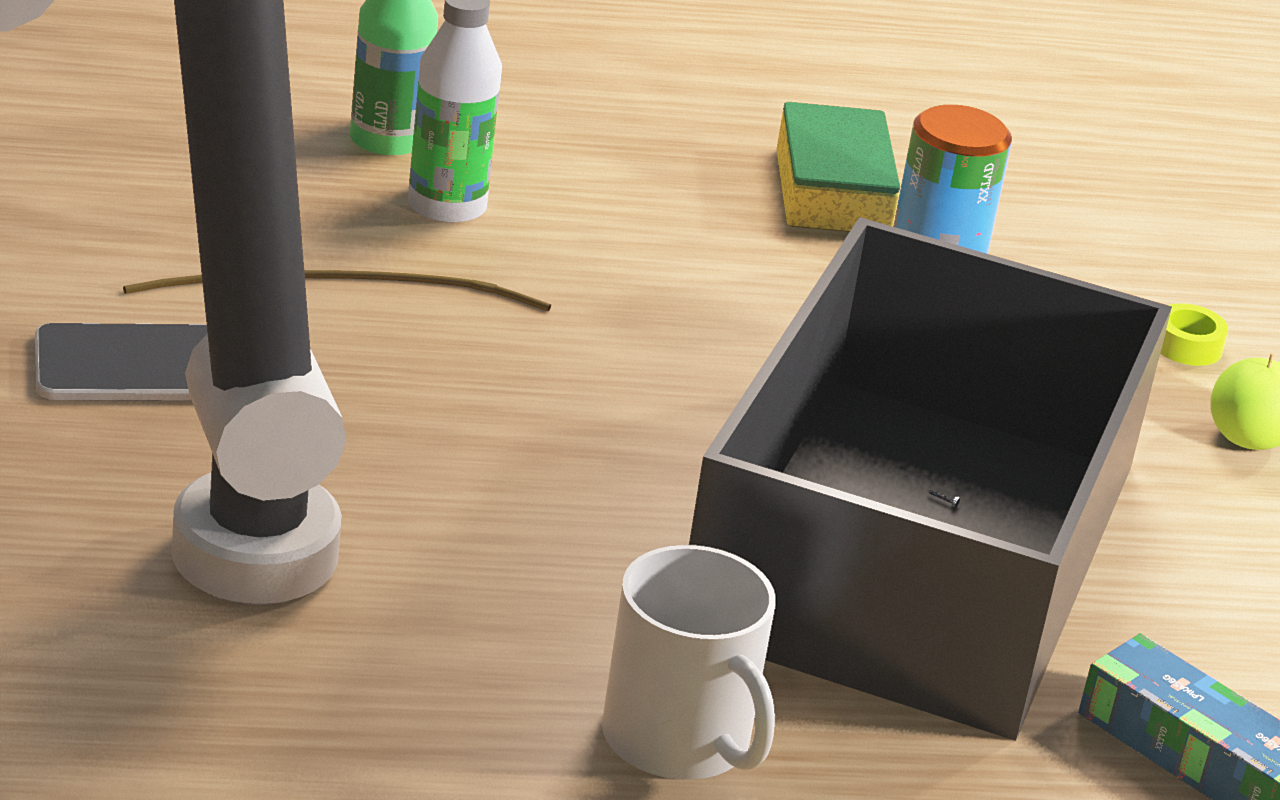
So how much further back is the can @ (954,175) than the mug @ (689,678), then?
0.42 m.

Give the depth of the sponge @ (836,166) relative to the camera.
2.10 m.

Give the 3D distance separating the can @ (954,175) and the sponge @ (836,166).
That's roughly 0.14 m.

